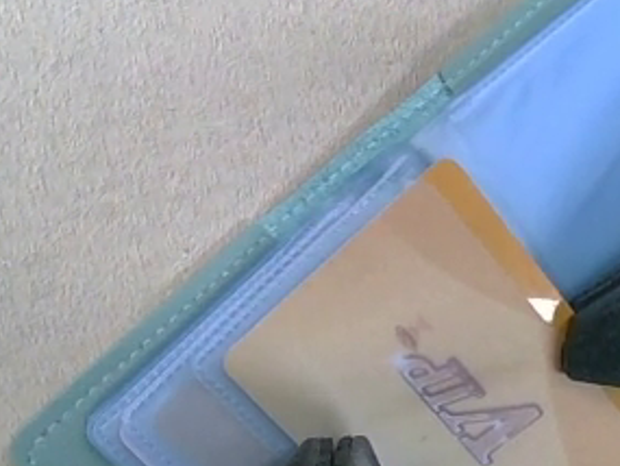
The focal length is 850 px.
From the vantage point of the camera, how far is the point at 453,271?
0.528 ft

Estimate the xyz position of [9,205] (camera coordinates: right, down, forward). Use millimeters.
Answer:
(-49, -4, 143)

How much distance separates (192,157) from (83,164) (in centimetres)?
1.8

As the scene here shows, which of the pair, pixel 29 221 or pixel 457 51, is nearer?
pixel 29 221

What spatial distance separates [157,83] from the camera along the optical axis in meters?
0.149

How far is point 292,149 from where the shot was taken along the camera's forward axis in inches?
6.17

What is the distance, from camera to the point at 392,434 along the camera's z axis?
159 mm

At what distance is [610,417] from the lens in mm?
170

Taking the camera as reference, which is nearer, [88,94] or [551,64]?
[88,94]

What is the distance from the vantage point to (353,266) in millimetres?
158

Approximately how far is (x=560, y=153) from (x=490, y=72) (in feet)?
0.071

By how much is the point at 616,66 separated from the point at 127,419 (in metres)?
0.119

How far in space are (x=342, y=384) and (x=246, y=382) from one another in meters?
0.018

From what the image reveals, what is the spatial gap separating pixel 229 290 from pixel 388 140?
41 mm

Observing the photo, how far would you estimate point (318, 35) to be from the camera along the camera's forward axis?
0.516 feet

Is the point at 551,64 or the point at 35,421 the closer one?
the point at 35,421

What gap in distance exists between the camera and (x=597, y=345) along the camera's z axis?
0.507 feet

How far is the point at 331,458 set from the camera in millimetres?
129

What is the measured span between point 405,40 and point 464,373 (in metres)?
0.064

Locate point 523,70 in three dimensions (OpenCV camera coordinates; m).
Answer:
(0.042, -0.032, 0.167)

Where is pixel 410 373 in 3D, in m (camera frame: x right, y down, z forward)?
(0.019, 0.027, 0.159)
